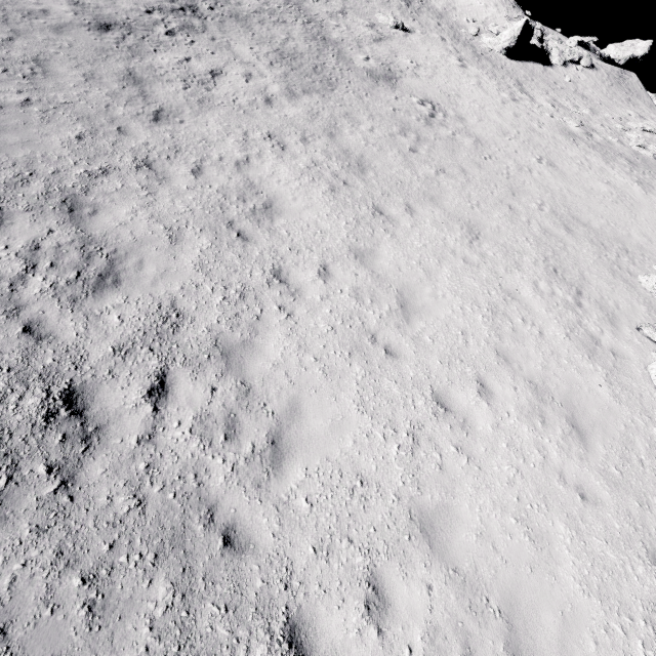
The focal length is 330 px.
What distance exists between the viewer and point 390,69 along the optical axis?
56.9 ft

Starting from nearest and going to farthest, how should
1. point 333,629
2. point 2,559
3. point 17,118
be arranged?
1. point 2,559
2. point 333,629
3. point 17,118

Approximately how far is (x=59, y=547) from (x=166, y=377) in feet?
7.43

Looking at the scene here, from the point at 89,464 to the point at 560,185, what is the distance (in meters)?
17.4

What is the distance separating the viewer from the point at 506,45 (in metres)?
25.4

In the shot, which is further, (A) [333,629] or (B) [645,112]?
(B) [645,112]

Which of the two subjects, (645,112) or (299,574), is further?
(645,112)

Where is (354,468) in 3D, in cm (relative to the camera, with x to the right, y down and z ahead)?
(41, 222, 517)

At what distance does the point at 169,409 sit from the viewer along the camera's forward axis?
4855mm

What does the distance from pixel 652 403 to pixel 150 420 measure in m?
10.2

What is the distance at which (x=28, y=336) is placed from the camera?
4.73 meters

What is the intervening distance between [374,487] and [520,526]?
2.46 metres

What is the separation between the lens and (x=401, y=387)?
6242 mm

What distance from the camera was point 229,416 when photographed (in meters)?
5.09

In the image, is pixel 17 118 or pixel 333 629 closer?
pixel 333 629

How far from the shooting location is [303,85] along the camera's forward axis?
1310 centimetres

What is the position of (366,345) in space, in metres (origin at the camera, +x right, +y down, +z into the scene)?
(0.77, 0.36, 6.60)

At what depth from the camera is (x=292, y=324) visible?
6445mm

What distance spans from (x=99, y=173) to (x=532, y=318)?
1052 centimetres

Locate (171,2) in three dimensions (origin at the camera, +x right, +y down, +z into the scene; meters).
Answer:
(-6.38, -13.29, 13.39)

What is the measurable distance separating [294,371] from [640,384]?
26.6ft

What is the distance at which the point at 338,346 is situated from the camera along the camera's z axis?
642 centimetres

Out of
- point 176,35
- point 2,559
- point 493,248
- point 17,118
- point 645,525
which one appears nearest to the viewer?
point 2,559
